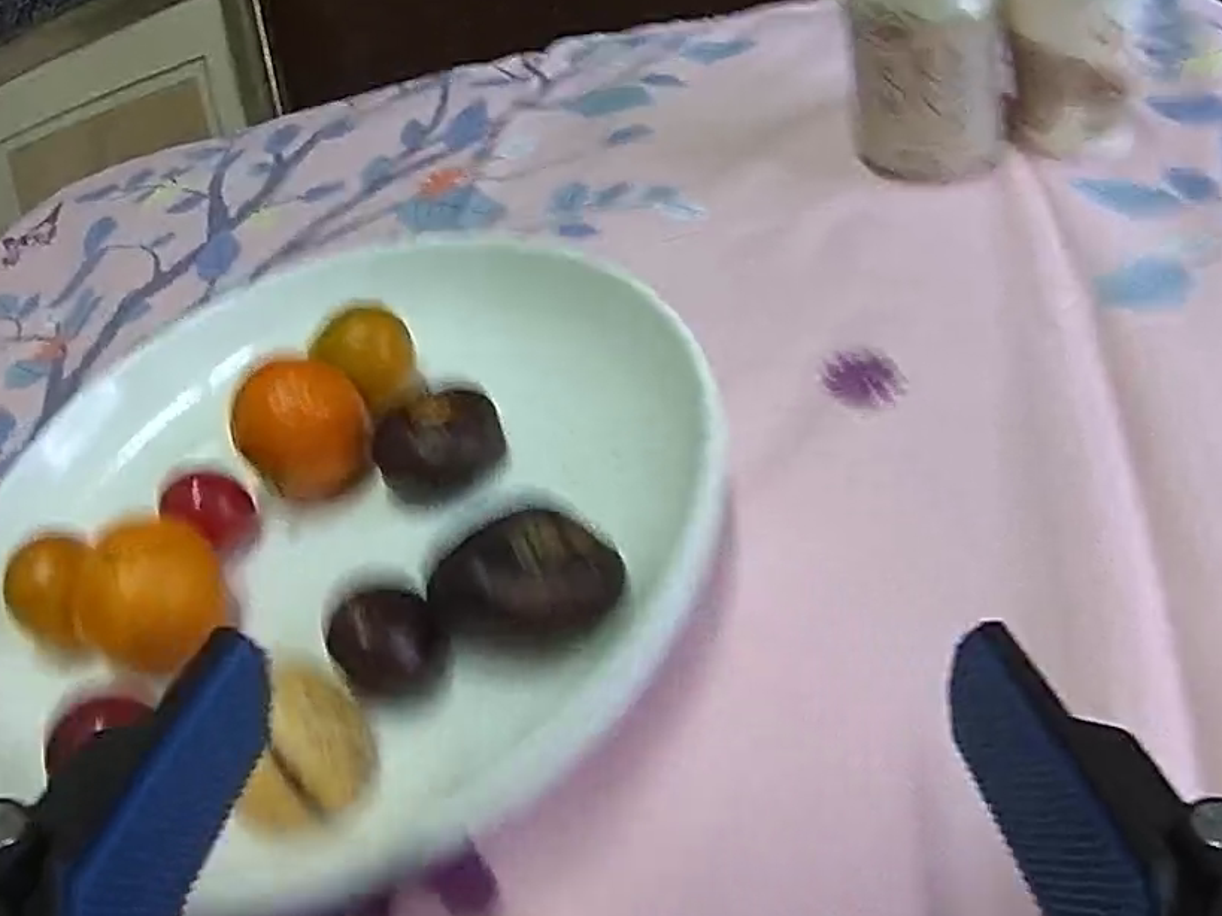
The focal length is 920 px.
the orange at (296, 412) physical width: 4.6 cm
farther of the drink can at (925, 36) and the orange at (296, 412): the drink can
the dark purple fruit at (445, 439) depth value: 26.1 cm
